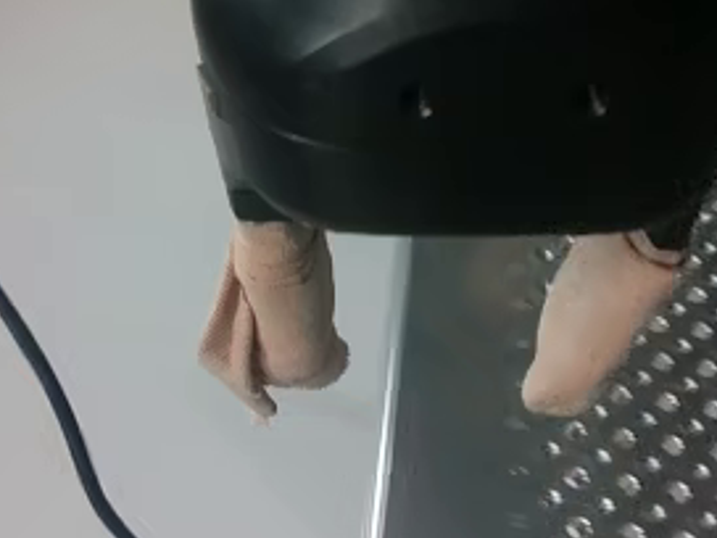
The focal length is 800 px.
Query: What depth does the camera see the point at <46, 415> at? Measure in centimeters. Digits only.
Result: 30.3
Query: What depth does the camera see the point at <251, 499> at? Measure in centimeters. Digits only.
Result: 28.7
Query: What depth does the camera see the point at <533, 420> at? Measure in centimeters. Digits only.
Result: 31.5
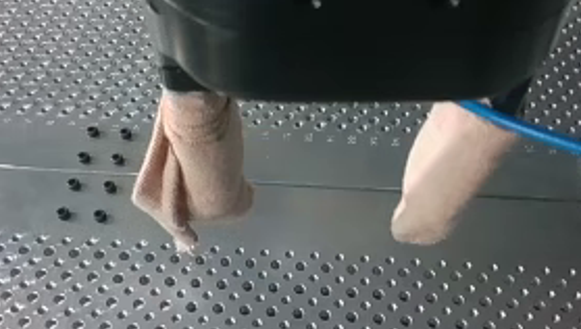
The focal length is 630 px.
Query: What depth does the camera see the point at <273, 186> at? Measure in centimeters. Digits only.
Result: 55.1
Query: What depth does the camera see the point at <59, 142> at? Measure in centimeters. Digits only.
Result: 58.0
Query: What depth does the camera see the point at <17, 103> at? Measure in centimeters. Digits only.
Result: 61.1
